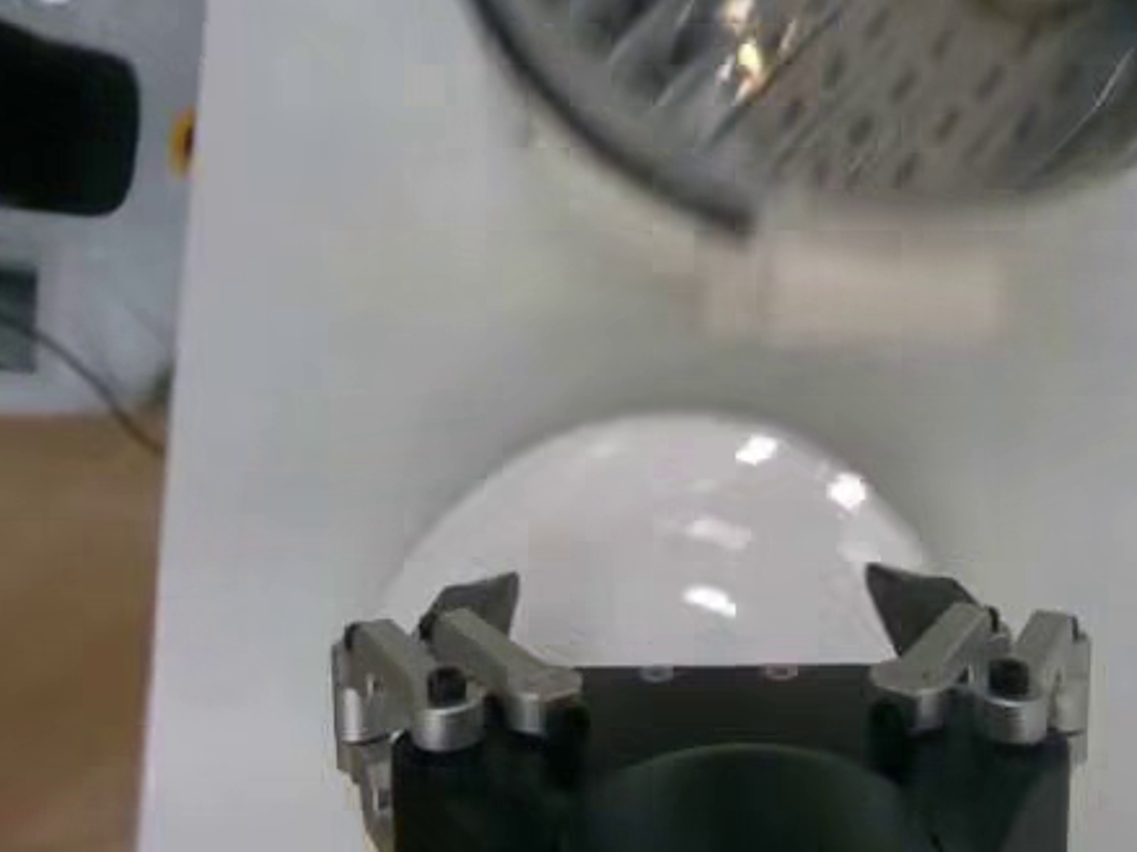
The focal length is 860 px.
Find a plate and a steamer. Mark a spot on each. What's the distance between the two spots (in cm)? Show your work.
Plate: pixel (653, 524), depth ≈ 44.1 cm
Steamer: pixel (861, 81), depth ≈ 32.0 cm
Difference across the image ≈ 20.1 cm
Depth difference = 44.1 − 32.0 = 12.1 cm
Straight-line distance = √(difference across the image² + depth difference²) = √(20.1² + 12.1²) = 23.5 cm
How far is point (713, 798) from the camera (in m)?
0.132
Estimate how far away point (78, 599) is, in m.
1.120
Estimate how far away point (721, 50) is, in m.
0.309
